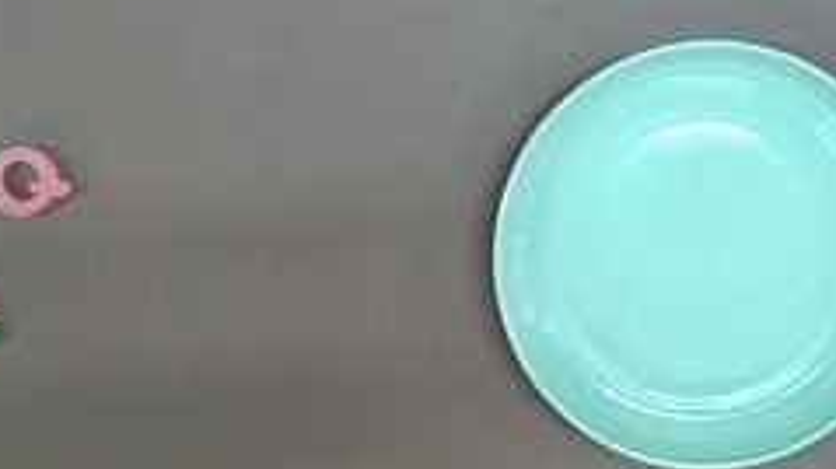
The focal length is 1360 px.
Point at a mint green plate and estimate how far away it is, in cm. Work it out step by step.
Location: (704, 246)
Endpoints: (708, 43), (708, 467)
Span in pixels = 467 - 43 = 424 px
True span ≈ 19.5 cm
Distance = focal length * true span / span in pixels = 1360 * 19.5 / 424 = 62.5 cm
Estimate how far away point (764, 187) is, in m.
0.634
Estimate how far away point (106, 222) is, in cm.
63.0
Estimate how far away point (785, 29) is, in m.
0.635
